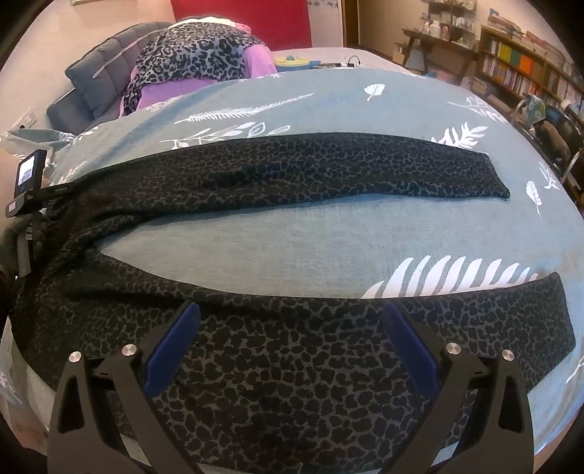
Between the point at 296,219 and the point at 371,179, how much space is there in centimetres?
10.5

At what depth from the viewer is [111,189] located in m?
0.295

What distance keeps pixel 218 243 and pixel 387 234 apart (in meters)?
0.172

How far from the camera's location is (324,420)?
4.33 inches

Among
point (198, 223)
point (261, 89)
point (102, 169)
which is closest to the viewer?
point (198, 223)

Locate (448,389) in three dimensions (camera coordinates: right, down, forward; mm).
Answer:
(48, 46, 43)

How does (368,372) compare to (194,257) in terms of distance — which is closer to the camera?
(368,372)

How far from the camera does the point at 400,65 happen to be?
7.049ft

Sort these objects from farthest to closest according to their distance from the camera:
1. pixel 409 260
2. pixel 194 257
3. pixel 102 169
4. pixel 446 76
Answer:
1. pixel 446 76
2. pixel 102 169
3. pixel 194 257
4. pixel 409 260

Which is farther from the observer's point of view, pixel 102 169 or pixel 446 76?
pixel 446 76

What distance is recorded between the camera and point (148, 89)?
645 millimetres

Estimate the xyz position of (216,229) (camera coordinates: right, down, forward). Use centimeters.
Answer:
(-7.8, -0.9, 23.4)

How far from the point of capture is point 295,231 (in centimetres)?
22.4

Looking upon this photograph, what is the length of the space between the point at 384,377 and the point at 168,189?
1.061 ft

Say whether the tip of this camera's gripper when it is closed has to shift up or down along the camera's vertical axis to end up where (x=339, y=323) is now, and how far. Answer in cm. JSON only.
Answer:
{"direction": "down", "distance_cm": 2.8}

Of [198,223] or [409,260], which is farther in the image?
[198,223]

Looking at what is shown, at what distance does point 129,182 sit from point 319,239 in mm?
326

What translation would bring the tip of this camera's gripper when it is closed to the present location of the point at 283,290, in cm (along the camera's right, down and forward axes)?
(-0.7, 0.8, 6.0)

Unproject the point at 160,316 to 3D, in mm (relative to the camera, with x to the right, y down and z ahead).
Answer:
(-121, 73, 175)

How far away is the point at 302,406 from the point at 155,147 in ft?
1.569

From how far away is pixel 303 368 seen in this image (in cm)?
14.0

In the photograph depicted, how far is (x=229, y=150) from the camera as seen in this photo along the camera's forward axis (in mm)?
308

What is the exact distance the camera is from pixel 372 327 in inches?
5.99

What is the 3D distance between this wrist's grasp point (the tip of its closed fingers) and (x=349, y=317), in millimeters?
57

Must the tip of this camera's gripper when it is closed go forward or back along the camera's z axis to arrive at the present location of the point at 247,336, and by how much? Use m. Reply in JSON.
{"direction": "forward", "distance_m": 0.031}

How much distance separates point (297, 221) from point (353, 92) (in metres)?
0.367

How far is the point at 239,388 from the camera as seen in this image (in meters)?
0.131
